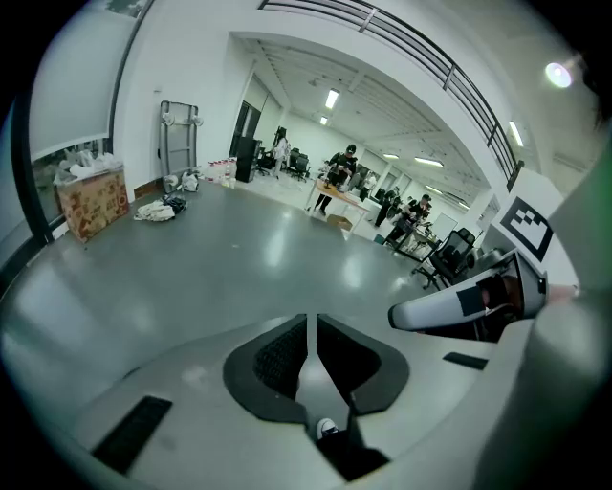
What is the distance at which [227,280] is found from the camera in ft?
2.934

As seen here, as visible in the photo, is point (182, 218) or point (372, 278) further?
point (372, 278)

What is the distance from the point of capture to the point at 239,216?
61.99 inches

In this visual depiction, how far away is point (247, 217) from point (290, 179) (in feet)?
14.514

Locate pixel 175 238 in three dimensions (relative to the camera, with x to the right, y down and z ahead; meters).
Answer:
(-1.097, -0.053, 0.946)

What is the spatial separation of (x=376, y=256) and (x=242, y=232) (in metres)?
1.876

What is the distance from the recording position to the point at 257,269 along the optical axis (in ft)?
3.565

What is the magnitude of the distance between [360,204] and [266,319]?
2387 mm

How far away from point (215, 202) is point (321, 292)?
165.9cm

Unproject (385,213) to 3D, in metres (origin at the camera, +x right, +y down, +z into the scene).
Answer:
(2.487, -1.012, 4.299)

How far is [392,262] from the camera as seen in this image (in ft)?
7.037

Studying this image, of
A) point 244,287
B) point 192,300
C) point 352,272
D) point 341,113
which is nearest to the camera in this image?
point 192,300

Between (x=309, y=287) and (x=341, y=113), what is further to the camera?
(x=341, y=113)

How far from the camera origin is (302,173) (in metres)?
5.988

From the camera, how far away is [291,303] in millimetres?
955

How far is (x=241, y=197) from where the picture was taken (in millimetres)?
1987

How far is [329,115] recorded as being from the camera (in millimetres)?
4109
